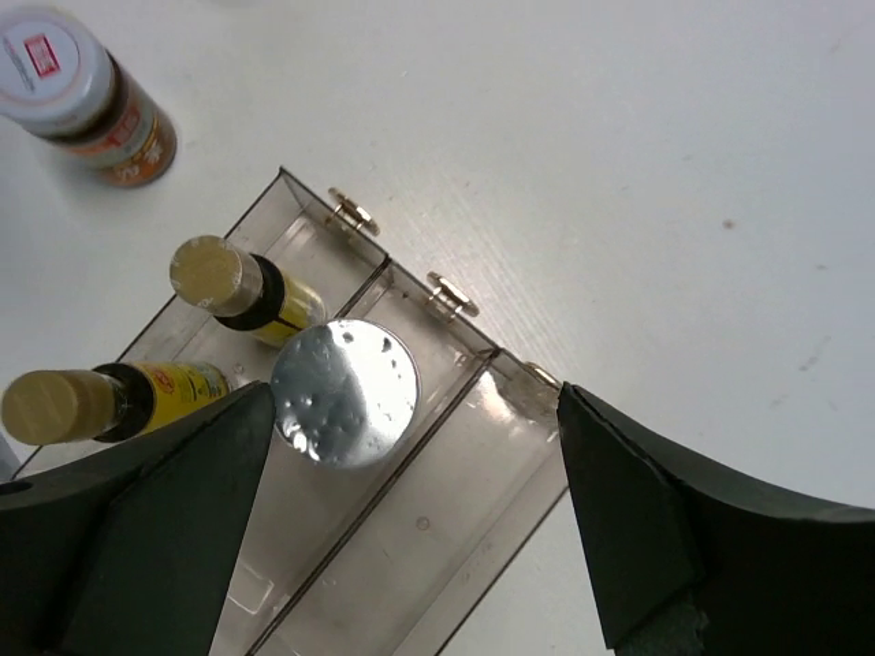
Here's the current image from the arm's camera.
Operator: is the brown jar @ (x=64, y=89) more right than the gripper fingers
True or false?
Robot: false
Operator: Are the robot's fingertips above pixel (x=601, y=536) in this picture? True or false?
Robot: True.
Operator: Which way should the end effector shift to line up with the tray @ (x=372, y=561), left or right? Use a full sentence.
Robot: With respect to the fingers, the tray is located on the left.
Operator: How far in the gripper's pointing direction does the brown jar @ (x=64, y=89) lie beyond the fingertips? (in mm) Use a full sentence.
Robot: For the fingertips to be even with the brown jar @ (x=64, y=89), the arm must advance 179 millimetres.
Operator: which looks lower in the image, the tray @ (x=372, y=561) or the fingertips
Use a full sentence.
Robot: The tray @ (x=372, y=561) is lower in the image.
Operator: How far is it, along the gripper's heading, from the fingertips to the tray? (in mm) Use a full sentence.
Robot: The tray lies ahead of the gripper tips, along the gripper axis, by 23 millimetres.
